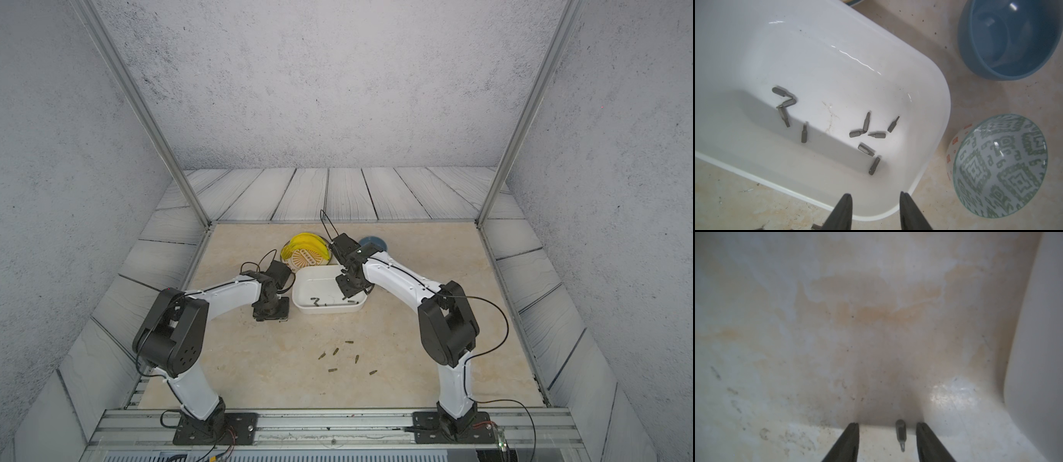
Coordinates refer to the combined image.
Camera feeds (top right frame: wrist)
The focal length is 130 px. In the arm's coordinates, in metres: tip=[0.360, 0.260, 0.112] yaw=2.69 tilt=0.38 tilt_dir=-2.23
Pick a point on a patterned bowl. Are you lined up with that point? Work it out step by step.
Patterned bowl: at (952, 150)
Spot straight below the gripper: (875, 150)
Gap right in the image: about 0.090 m
Gap up in the image: about 0.012 m
Image right, in the arm's axes = (cos(yaw), sin(yaw)) = (cos(2.69), sin(2.69)) = (-0.900, 0.436)
Image up, in the arm's axes = (-sin(yaw), cos(yaw)) = (-0.436, -0.900)
Move = gap right * image right + gap up * image up = 0.090 * (-0.900, 0.436) + 0.012 * (-0.436, -0.900) = (-0.086, 0.028) m
Goal = tip + move = (0.360, 0.260) + (-0.086, 0.028) = (0.274, 0.288) m
Distance to move = sqrt((-0.086)^2 + 0.028^2) = 0.090 m
Lined up (within 0.02 m)? 0.090 >= 0.02, so no
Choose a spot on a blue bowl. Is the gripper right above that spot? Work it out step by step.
Blue bowl: at (974, 59)
Spot straight below the gripper: (875, 150)
Gap right in the image: about 0.111 m
Gap up in the image: about 0.110 m
Image right, in the arm's axes = (cos(yaw), sin(yaw)) = (cos(2.69), sin(2.69)) = (-0.900, 0.436)
Image up, in the arm's axes = (-sin(yaw), cos(yaw)) = (-0.436, -0.900)
Move = gap right * image right + gap up * image up = 0.111 * (-0.900, 0.436) + 0.110 * (-0.436, -0.900) = (-0.148, -0.051) m
Goal = tip + move = (0.360, 0.260) + (-0.148, -0.051) = (0.212, 0.209) m
Distance to move = sqrt((-0.148)^2 + (-0.051)^2) = 0.157 m
Lined up (within 0.02 m)? 0.157 >= 0.02, so no
